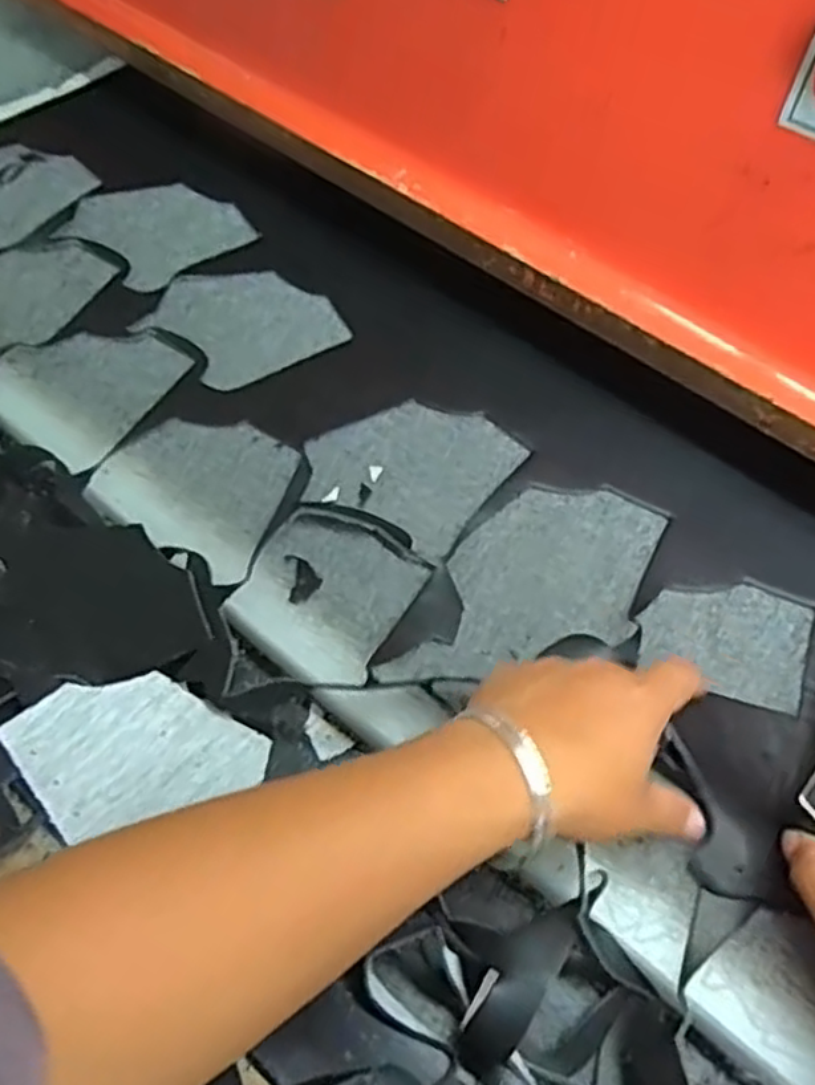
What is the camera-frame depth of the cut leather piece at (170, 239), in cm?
62.1
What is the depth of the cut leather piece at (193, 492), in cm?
51.9
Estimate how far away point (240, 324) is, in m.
0.577
